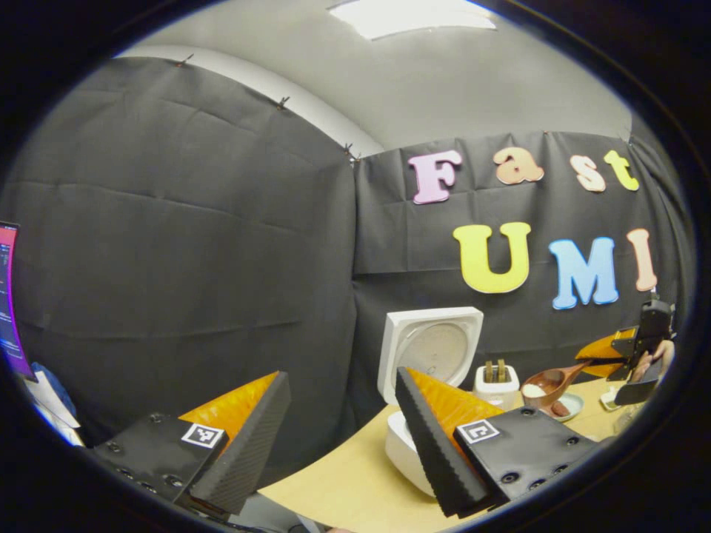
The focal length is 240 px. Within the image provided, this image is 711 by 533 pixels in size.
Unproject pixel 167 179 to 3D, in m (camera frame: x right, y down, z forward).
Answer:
(-0.567, -0.310, 0.506)

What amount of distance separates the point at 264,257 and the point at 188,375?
21.83 inches

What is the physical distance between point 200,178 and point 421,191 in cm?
105.8

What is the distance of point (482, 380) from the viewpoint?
0.57m

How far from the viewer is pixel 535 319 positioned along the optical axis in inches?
29.74

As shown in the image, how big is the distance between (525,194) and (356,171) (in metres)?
1.07

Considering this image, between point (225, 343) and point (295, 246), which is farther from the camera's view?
point (295, 246)

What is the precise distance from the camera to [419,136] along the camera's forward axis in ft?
9.34

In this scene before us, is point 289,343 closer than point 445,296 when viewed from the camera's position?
Yes

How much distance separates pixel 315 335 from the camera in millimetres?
992

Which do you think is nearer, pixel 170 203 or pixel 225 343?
pixel 170 203

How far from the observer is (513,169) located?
911mm

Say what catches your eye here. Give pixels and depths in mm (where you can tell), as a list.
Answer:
- white square-lidded rice cooker [429,348]: 481 mm
- pale wooden table [351,481]
- pale green round plate [569,406]
- cream toaster [497,385]: 484 mm

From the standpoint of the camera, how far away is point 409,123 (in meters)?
2.56

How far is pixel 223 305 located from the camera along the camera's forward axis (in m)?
0.67

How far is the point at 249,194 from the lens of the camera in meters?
0.79

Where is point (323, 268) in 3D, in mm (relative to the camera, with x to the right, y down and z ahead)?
(-150, 10, 1093)

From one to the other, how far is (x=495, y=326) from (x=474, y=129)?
9.712 ft
